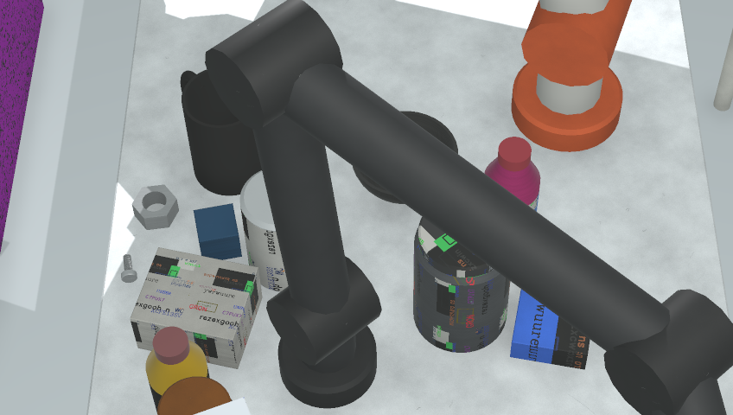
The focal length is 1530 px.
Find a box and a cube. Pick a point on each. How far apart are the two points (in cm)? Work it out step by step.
Box: at (199, 303), depth ≈ 139.2 cm
Cube: at (218, 232), depth ≈ 145.8 cm
Difference across the image ≈ 6.5 cm
Depth difference = 145.8 - 139.2 = 6.6 cm
Straight-line distance = √(difference across the image² + depth difference²) = √(6.5² + 6.6²) = 9.3 cm
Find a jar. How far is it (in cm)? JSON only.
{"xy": [455, 293], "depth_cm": 133.1}
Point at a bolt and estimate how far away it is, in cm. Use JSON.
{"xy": [128, 271], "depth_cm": 146.1}
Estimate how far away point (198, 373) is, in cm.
130.6
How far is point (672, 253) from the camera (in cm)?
148.0
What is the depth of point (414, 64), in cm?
162.8
